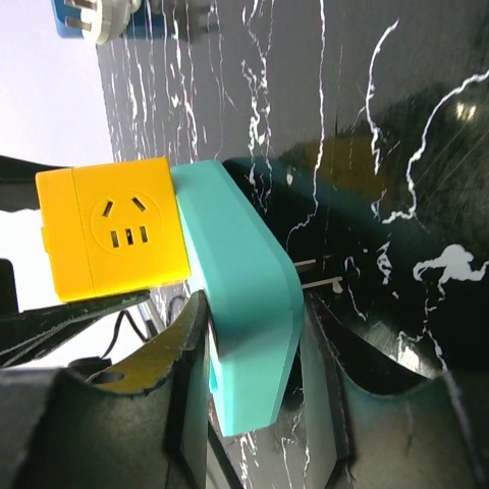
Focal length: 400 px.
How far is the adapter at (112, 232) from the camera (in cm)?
18.1
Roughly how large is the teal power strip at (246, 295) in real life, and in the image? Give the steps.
Actual span ≈ 14.0 cm
Endpoints: (221, 164), (272, 423)
Apparent span = sqrt((272 - 221)^2 + (423 - 164)^2) = 264 px
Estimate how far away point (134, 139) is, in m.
0.459
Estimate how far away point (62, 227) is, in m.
0.171
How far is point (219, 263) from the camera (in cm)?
13.4
